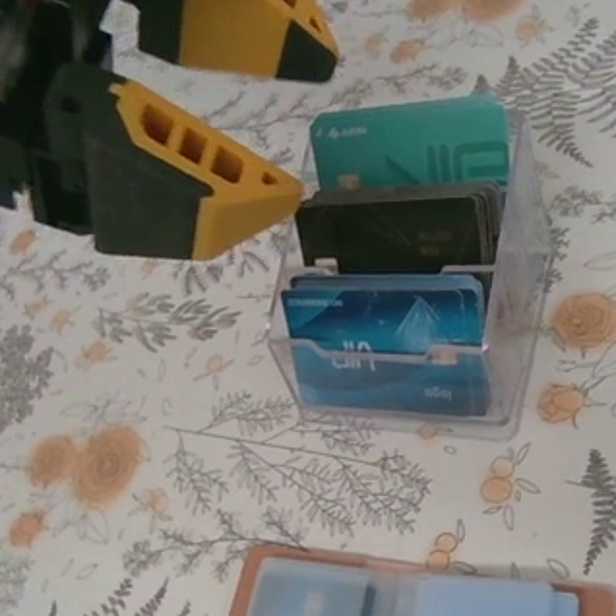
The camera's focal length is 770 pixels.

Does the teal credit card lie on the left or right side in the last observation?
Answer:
right
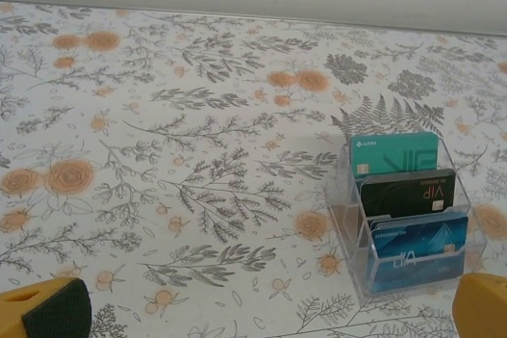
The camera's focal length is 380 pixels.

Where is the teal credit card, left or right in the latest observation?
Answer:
right
